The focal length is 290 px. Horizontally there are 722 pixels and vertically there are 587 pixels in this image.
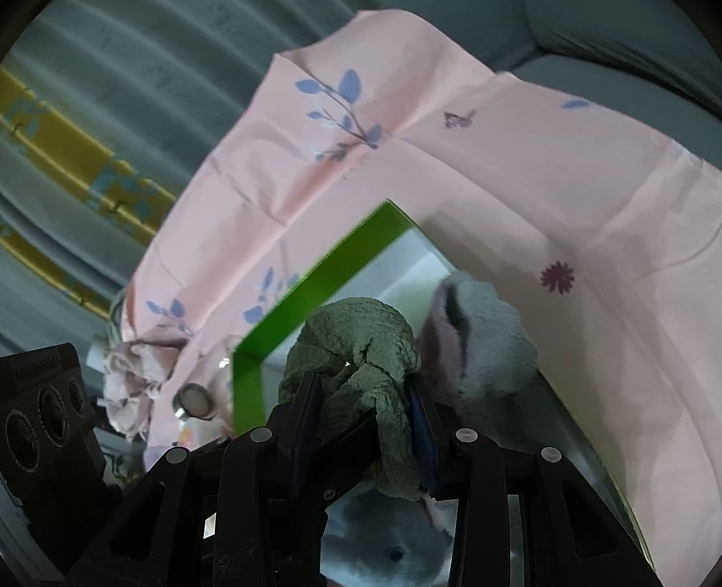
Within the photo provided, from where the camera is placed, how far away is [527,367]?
0.091 m

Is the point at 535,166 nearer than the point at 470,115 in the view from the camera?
Yes

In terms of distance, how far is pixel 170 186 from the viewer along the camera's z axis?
81.3 centimetres

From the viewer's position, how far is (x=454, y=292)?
121mm

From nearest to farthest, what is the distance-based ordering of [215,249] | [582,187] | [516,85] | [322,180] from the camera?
1. [582,187]
2. [516,85]
3. [322,180]
4. [215,249]

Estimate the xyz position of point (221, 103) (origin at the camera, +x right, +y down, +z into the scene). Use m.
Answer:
(-0.434, -0.600, 0.691)

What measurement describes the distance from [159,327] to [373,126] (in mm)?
658

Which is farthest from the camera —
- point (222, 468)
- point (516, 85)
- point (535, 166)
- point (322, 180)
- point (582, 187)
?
point (322, 180)

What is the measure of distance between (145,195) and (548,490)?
3.829 feet

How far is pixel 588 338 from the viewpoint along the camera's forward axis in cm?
13.9

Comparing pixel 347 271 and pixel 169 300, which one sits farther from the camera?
pixel 169 300

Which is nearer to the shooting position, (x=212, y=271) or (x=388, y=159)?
(x=388, y=159)

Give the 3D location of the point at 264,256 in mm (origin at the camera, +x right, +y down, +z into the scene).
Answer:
(-174, -68, 504)

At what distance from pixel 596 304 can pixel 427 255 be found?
0.483 feet

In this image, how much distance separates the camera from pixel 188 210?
19.70 inches

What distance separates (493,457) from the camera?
0.213ft

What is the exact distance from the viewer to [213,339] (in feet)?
1.602

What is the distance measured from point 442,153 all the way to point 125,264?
1.153 meters

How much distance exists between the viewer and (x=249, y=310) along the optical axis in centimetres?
43.7

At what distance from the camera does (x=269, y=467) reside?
6.7 cm

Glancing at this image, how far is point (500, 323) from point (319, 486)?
0.087 metres

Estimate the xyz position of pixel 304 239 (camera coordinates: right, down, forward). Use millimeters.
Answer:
(-84, -80, 420)

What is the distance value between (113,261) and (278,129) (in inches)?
35.96
